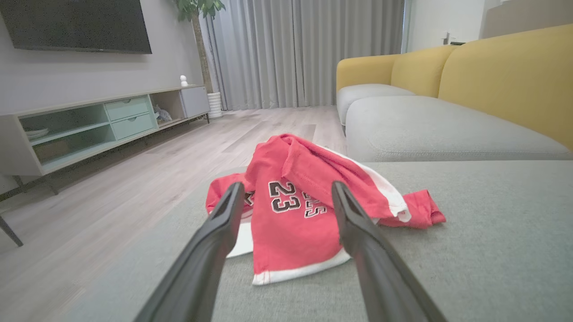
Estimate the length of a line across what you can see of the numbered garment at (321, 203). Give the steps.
Actual size ~ 15.5 cm
Opposite edges: (294, 135), (345, 261)
Size in the image = sqrt((345 - 294)**2 + (261 - 135)**2) = 136 px
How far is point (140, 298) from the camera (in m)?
0.22
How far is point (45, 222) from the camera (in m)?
1.03
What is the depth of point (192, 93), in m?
2.55
